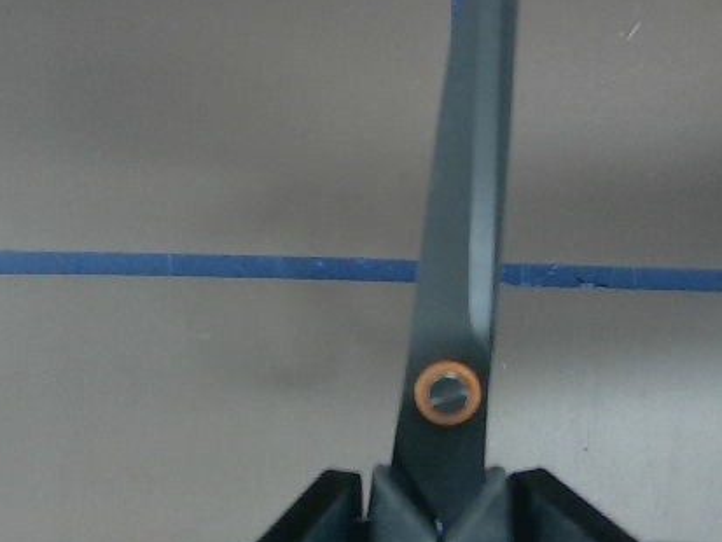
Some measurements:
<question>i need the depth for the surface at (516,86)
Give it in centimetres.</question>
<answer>34.7 cm</answer>
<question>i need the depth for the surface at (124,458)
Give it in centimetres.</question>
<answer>36.0 cm</answer>
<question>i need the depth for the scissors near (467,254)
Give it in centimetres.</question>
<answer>13.7 cm</answer>
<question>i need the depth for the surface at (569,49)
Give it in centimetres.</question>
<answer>34.6 cm</answer>
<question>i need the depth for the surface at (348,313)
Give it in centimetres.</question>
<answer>35.5 cm</answer>
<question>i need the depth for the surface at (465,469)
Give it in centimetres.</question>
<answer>13.5 cm</answer>
